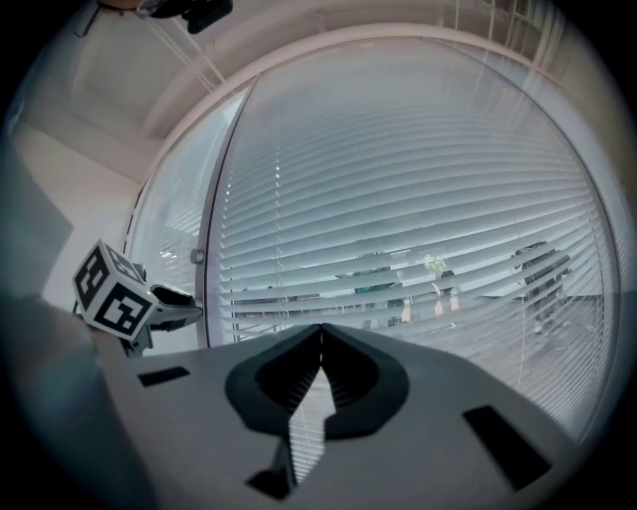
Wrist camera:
Q: Next: point (377, 134) or point (434, 233), which is closer to the camera? Reply in plain English.
A: Point (434, 233), by the look of it.
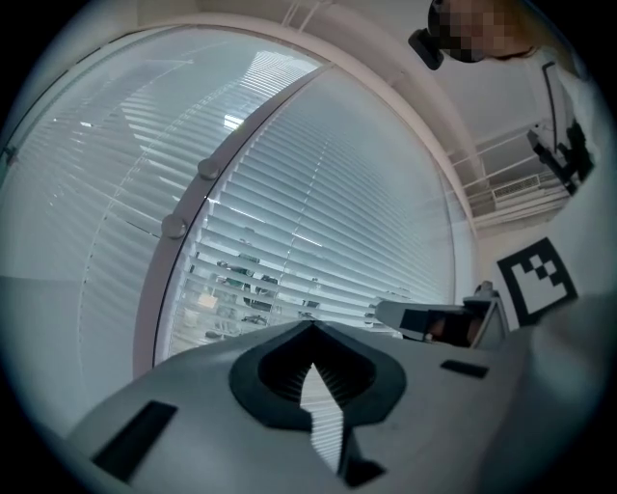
Q: Next: point (268, 197) or point (234, 252), which is closer to the camera? Reply in plain English.
A: Point (234, 252), by the look of it.
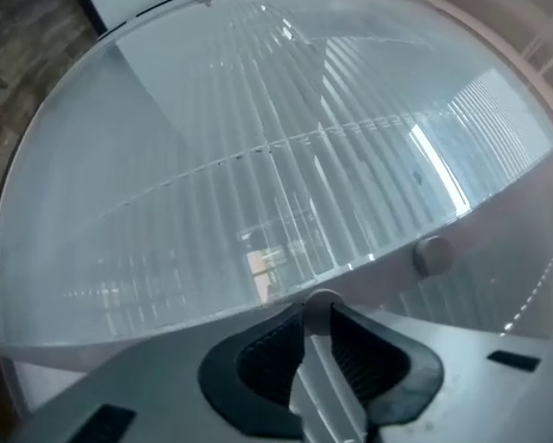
Q: Next: point (345, 88) or point (214, 229), which is closer to the camera? Reply in plain English.
A: Point (214, 229), by the look of it.
